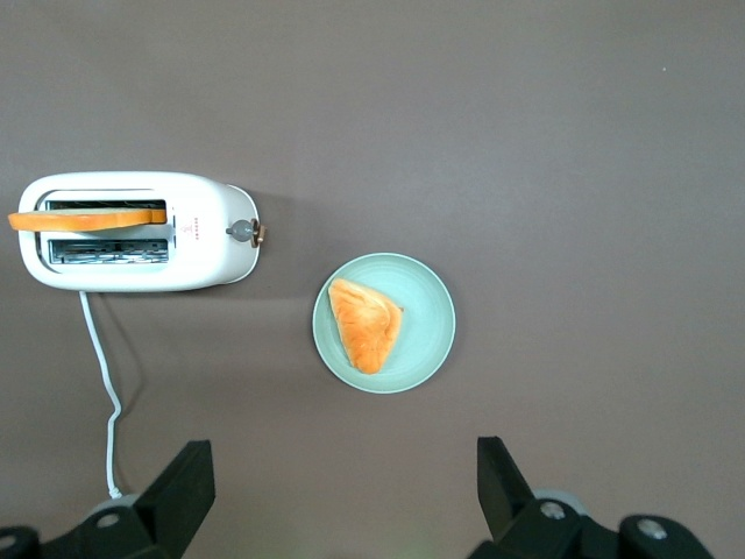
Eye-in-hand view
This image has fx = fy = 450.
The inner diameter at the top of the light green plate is 18.3 cm.
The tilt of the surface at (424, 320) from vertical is 88°.
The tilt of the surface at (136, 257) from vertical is 31°.
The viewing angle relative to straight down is 5°.
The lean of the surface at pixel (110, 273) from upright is 75°.
